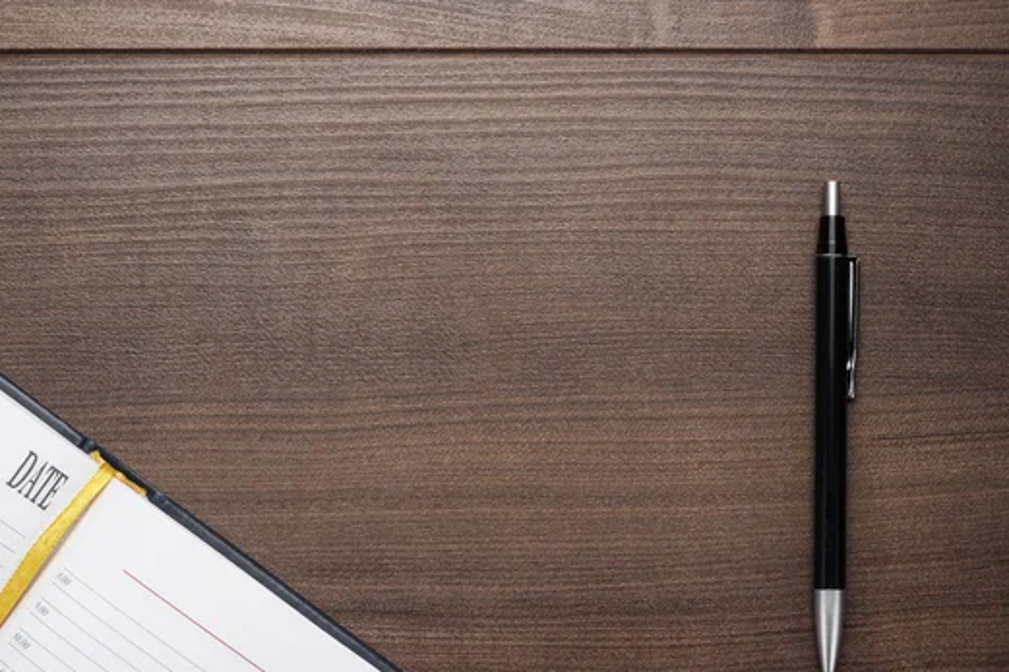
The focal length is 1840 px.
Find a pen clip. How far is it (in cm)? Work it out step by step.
Position in the image: (853, 322)
Endpoints: (853, 399), (855, 256)
Size in pixels = √((855 − 853)² + (399 − 256)²) = 143 px
True size ≈ 4.0 cm
Distance from the camera = focal length × true size ÷ size in pixels = 1840 × 4.0 ÷ 143 = 51.5 cm
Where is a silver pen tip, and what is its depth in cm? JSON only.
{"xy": [829, 626], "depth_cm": 51.6}
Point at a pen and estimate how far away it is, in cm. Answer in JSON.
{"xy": [833, 417], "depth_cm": 51.3}
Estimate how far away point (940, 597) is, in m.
0.524
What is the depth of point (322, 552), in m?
0.514
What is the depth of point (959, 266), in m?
0.524
